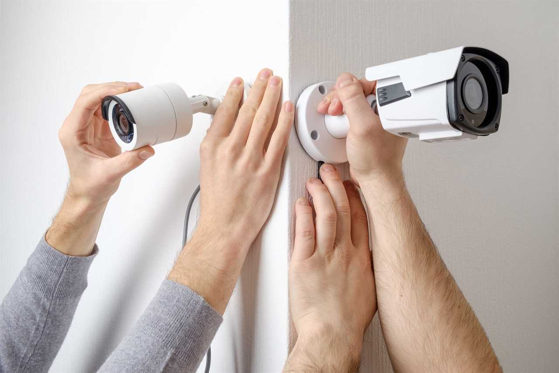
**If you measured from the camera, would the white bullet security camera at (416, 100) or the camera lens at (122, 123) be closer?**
The white bullet security camera

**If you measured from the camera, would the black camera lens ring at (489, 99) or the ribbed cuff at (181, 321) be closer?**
The black camera lens ring

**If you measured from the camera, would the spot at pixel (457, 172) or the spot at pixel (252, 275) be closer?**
The spot at pixel (252, 275)

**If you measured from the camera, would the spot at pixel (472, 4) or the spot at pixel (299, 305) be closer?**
The spot at pixel (299, 305)

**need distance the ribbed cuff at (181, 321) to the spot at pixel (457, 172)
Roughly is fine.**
46 cm

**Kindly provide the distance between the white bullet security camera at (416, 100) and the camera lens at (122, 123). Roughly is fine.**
34 cm

